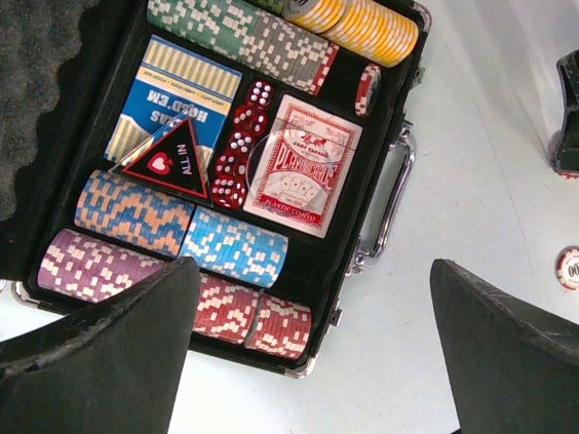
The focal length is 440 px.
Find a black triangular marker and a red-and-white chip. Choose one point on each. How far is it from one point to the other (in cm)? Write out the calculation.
Black triangular marker: pixel (164, 166), depth ≈ 29.5 cm
Red-and-white chip: pixel (279, 336), depth ≈ 30.4 cm
Offset in the image plane ≈ 13.9 cm
Depth offset = 30.4 - 29.5 = 0.9 cm
Distance = sqrt(offset in the image plane^2 + depth offset^2) = sqrt(13.9^2 + 0.9^2) = 13.9 cm
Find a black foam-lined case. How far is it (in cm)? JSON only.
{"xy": [73, 130], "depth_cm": 27.5}
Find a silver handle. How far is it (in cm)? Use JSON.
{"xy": [367, 254], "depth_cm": 34.4}
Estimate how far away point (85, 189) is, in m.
0.27
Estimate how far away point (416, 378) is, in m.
0.38
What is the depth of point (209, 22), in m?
0.29
